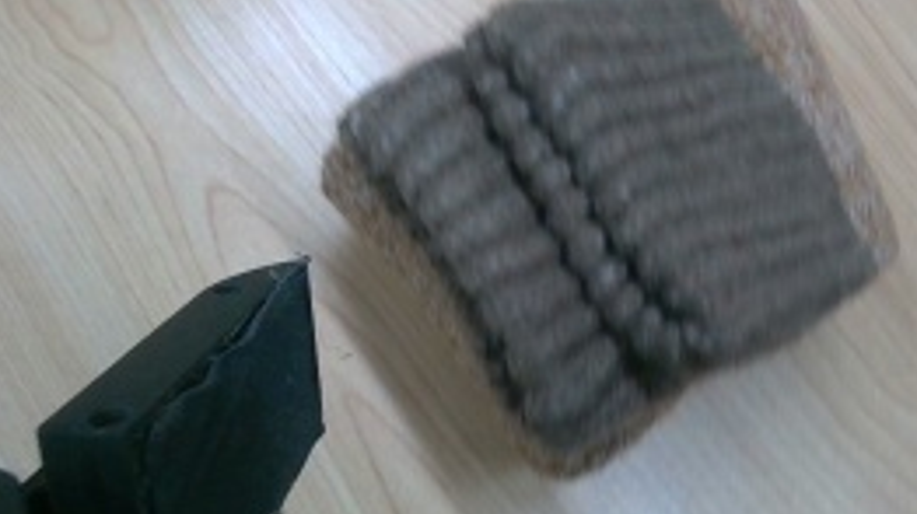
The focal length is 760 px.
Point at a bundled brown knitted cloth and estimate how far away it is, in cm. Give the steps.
Pixel: (596, 159)
Edge pixels: (498, 8), (724, 362)
Apparent span = sqrt((724 - 498)**2 + (362 - 8)**2) = 420 px
True span ~ 7.8 cm
Distance = focal length * true span / apparent span = 760 * 7.8 / 420 = 14.1 cm
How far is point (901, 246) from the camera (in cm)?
24.8
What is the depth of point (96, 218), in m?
0.196
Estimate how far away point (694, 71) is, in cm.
16.6
